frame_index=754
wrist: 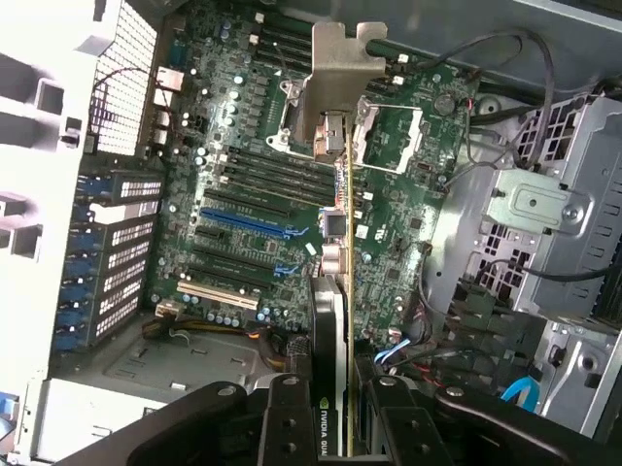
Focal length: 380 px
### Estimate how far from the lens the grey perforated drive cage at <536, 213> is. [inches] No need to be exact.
roughly 13in

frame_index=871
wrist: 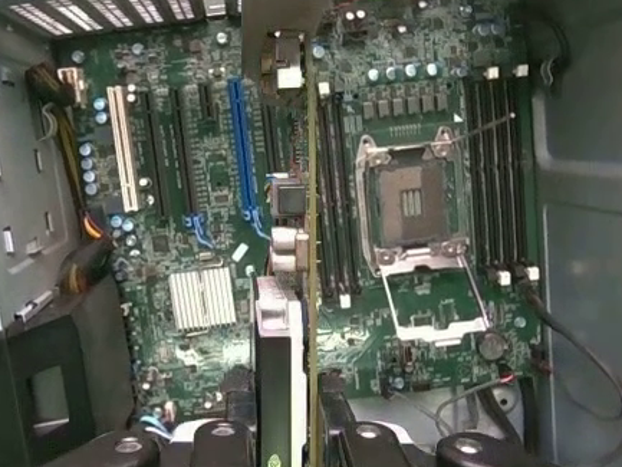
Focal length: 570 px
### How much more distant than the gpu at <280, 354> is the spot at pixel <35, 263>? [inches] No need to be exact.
roughly 7in

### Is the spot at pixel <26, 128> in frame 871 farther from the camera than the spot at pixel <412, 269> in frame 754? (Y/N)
N

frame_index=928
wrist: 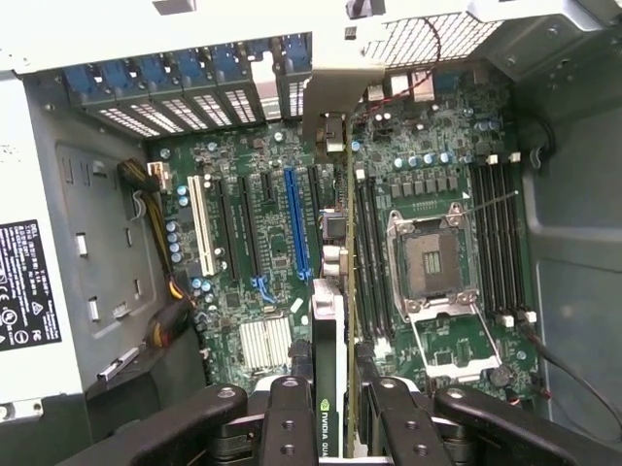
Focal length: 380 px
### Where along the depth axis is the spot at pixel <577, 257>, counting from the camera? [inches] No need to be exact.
roughly 12in

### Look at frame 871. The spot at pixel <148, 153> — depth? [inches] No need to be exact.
roughly 15in

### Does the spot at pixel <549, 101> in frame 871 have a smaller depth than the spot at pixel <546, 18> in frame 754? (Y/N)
N

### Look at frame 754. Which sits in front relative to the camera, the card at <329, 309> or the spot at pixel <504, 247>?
the card at <329, 309>

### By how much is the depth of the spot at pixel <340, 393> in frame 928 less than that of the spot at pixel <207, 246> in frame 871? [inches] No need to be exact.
11in

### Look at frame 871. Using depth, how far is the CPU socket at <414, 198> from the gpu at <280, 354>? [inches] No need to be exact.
roughly 12in

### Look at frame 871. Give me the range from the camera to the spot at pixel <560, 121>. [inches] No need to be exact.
roughly 15in

